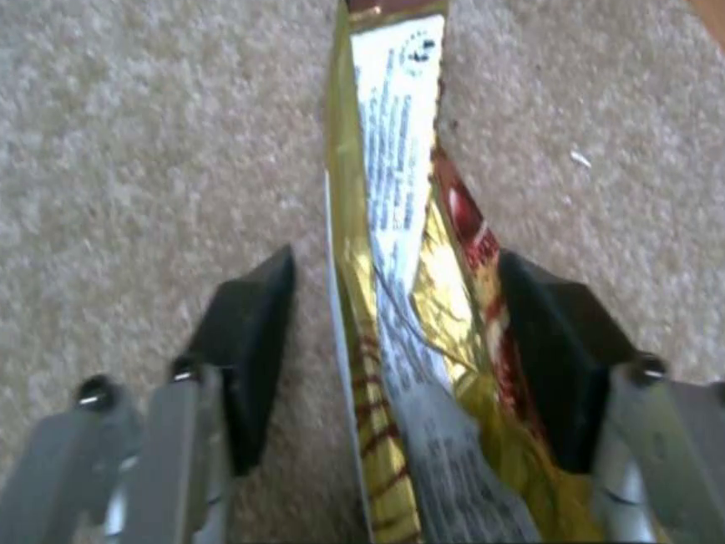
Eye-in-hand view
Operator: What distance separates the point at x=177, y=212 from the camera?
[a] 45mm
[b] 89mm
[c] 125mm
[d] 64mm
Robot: c
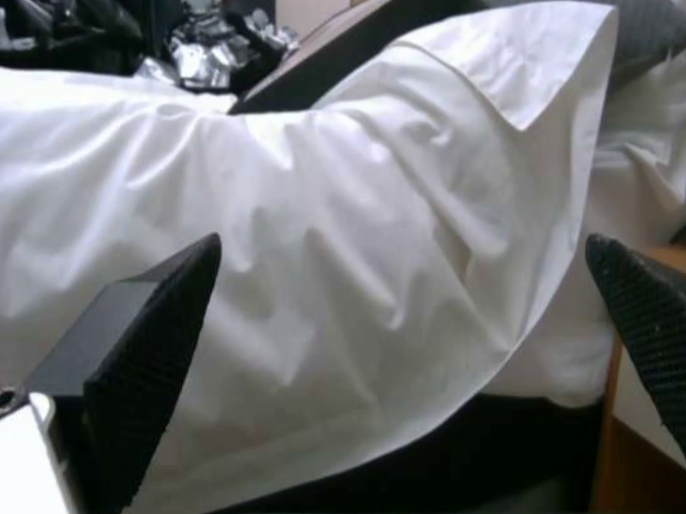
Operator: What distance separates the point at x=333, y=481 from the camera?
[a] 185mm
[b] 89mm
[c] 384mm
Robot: c
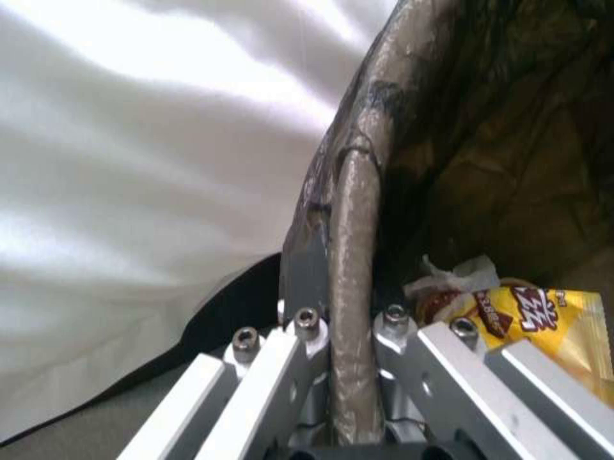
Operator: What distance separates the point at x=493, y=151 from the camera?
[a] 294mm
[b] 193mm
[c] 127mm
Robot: b
